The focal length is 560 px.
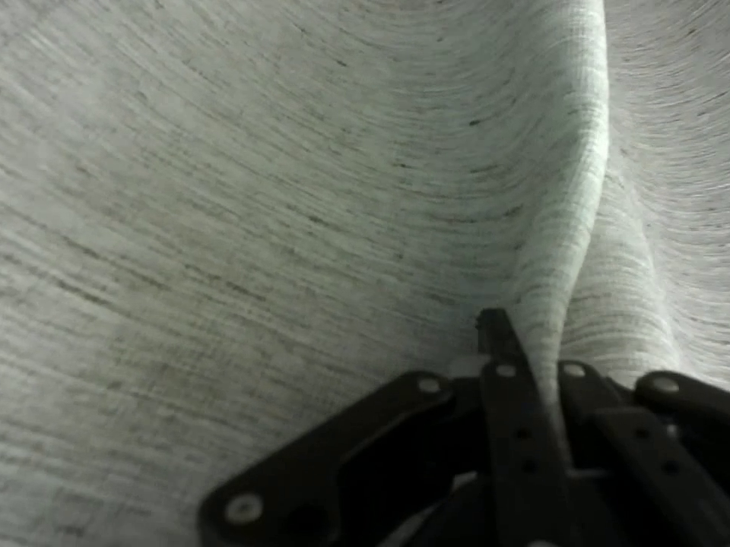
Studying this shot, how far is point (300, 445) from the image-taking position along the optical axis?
0.333ft

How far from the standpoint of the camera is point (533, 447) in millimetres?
92

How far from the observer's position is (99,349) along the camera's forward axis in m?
0.147

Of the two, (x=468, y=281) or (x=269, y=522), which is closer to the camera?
(x=269, y=522)

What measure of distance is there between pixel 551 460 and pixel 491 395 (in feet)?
0.081

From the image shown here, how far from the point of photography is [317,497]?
90mm

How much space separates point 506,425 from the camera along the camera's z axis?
98mm

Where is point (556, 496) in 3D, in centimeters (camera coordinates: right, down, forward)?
(2.8, 3.2, 7.9)

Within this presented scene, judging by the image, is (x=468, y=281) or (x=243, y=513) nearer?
(x=243, y=513)

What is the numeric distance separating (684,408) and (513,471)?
0.047 meters

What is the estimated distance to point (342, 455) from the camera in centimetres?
9.8

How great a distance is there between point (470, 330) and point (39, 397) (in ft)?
0.389

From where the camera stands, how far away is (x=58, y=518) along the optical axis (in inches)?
4.96

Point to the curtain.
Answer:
[217,229]

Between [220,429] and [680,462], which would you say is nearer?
[680,462]

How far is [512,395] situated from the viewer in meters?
0.112

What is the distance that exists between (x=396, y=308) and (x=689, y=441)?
94mm

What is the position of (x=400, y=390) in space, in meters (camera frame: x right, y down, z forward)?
(0.008, 0.025, 0.118)
